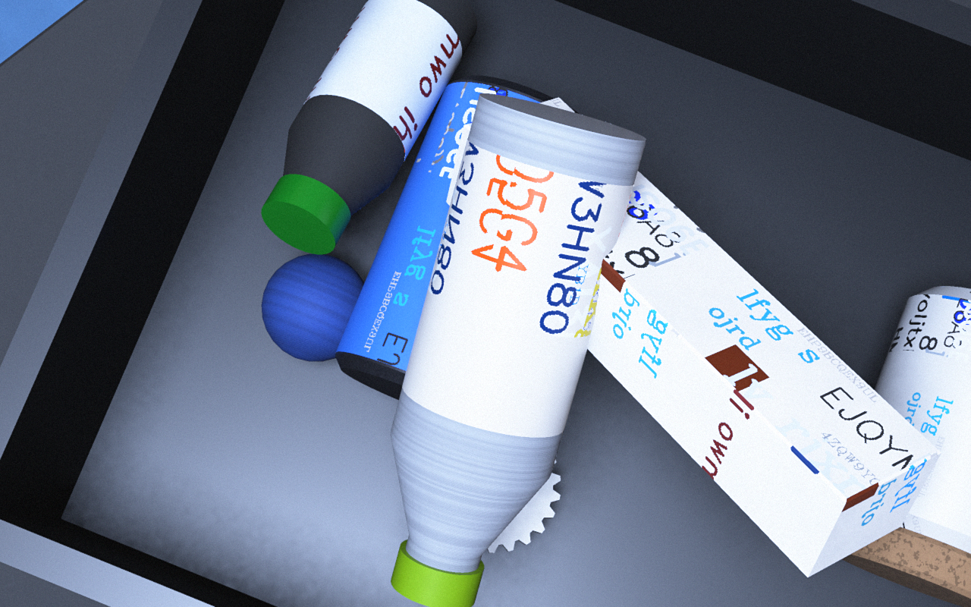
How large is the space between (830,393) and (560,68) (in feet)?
0.788

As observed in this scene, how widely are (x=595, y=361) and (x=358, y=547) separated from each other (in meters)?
0.122

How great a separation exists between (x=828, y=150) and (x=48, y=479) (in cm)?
34.0

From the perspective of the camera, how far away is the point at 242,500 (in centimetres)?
68.6

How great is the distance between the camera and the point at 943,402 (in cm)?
62.5

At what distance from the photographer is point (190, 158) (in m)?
0.664

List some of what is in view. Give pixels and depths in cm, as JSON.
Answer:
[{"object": "ball", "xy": [310, 305], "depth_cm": 65.5}, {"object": "box", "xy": [749, 388], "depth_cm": 51.8}]

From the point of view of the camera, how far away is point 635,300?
1.777ft

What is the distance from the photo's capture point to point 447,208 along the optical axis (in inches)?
24.85

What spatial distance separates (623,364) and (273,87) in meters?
0.232

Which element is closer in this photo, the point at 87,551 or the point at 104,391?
the point at 87,551

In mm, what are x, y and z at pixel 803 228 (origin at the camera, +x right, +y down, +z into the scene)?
(131, -31, 705)

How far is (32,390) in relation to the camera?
1.893ft

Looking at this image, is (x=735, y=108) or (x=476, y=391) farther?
(x=735, y=108)

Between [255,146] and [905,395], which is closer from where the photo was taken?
[905,395]

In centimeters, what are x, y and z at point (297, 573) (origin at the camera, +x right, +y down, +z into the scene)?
(-7.5, 10.8, 68.2)

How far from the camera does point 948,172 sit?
0.709 metres

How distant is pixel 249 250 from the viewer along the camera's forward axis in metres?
0.702
